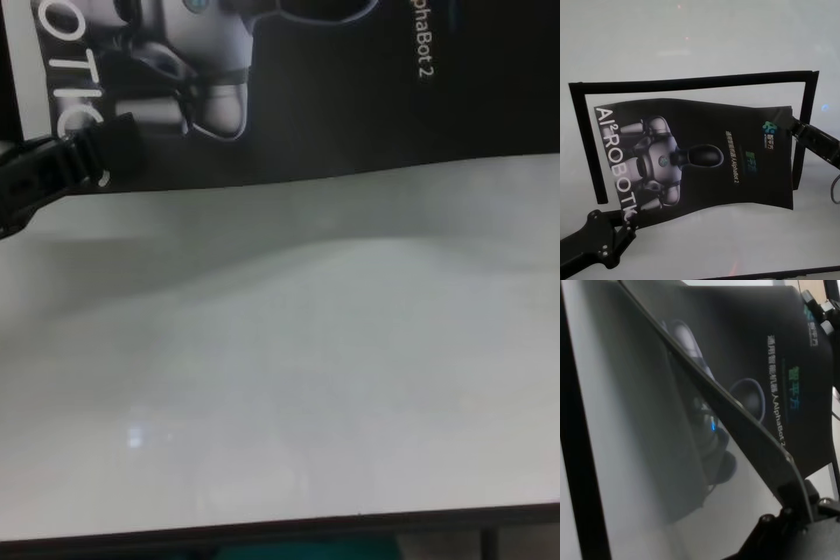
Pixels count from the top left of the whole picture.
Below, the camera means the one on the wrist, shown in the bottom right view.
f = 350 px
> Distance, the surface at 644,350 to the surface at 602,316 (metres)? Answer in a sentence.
Measured in 3D, the distance from the surface at 644,350 to the surface at 602,316 is 0.03 m.
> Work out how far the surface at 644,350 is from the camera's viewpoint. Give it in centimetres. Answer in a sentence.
Seen from the camera, the surface at 644,350 lies at a depth of 21 cm.
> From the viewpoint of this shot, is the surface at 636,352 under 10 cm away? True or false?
False
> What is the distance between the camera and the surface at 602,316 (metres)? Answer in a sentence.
The z-distance from the camera to the surface at 602,316 is 0.18 m.
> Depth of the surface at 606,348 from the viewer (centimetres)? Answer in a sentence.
The surface at 606,348 sits 18 cm from the camera.
